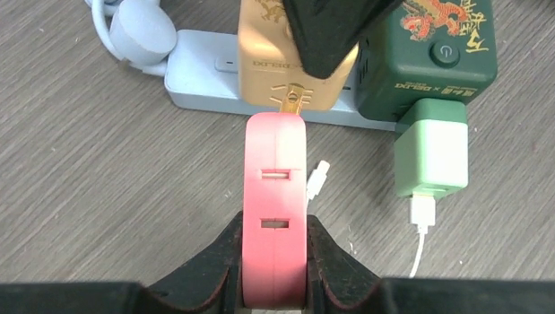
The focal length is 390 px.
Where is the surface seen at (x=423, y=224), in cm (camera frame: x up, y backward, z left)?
(-3.7, -21.0, -8.0)

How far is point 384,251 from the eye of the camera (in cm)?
24.4

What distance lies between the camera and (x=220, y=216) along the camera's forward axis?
24.2cm

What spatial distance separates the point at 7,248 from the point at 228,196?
0.13 m

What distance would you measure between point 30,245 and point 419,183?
0.23 meters

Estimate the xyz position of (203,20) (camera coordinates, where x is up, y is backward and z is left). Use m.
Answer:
(0.096, -0.276, 0.052)

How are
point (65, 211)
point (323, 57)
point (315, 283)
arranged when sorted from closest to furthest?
point (315, 283) < point (323, 57) < point (65, 211)

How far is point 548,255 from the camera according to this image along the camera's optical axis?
25.0 cm

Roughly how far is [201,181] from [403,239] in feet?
0.44

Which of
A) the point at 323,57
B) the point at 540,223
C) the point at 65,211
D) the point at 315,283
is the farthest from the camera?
the point at 540,223

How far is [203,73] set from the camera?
0.24 metres

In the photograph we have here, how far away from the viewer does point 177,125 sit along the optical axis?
10.05 inches

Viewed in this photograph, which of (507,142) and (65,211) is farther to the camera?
(507,142)

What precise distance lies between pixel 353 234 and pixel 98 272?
158mm

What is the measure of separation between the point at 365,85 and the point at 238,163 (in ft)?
0.31

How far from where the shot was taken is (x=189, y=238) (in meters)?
0.24

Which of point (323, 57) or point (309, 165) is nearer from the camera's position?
point (323, 57)

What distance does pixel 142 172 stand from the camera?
0.805 ft

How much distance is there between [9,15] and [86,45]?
57 millimetres

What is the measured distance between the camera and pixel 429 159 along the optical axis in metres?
0.19

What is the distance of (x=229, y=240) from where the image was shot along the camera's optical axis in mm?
109

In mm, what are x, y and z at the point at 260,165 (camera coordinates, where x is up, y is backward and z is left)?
(-2, -101, 4)

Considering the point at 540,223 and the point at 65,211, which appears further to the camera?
the point at 540,223
